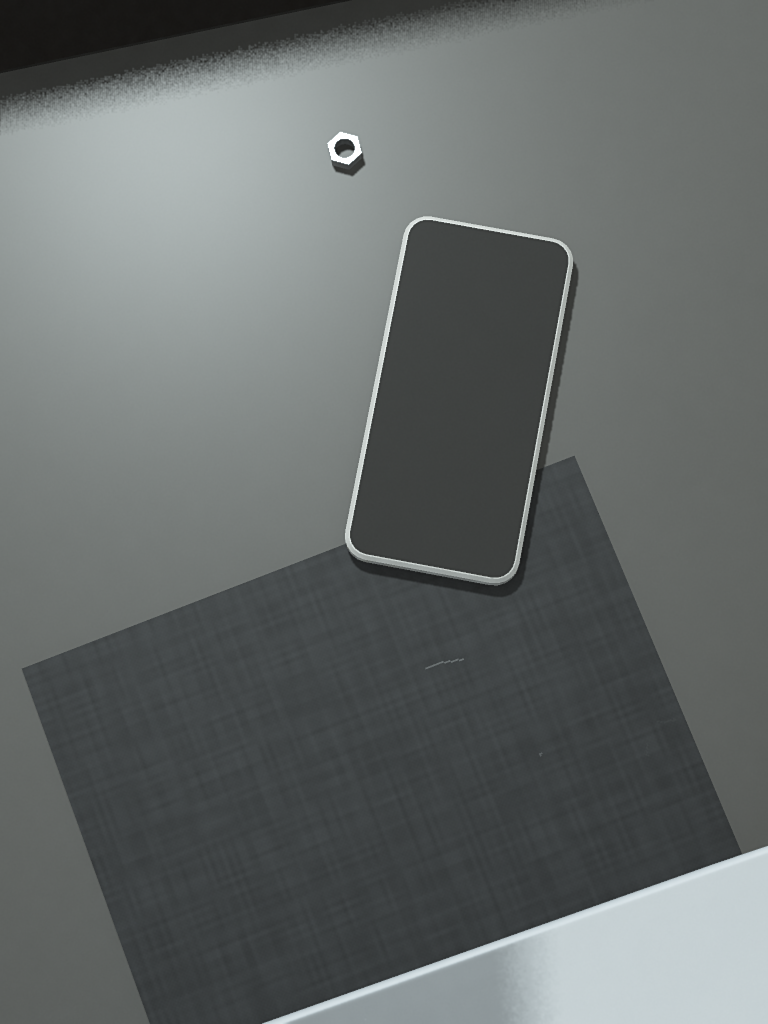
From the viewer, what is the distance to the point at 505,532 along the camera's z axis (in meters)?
0.891

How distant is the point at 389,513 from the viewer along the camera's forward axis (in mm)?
893

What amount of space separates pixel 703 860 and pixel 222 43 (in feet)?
1.300

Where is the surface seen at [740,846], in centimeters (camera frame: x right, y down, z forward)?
(14.1, 13.2, 87.4)

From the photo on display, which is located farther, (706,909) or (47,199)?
(47,199)

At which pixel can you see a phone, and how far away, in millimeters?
[459, 401], 902 millimeters

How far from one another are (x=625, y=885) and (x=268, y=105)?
357mm

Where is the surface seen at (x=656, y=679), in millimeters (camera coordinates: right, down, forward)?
(109, 67, 887)

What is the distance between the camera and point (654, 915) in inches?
15.21

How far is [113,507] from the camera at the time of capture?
0.903 m

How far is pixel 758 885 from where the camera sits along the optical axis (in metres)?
0.387

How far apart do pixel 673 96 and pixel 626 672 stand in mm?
247

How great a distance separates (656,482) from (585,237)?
108mm

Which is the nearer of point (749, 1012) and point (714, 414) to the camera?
point (749, 1012)

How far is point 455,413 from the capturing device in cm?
90.1

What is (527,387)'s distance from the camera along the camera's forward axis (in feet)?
2.963

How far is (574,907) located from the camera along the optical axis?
0.869 m
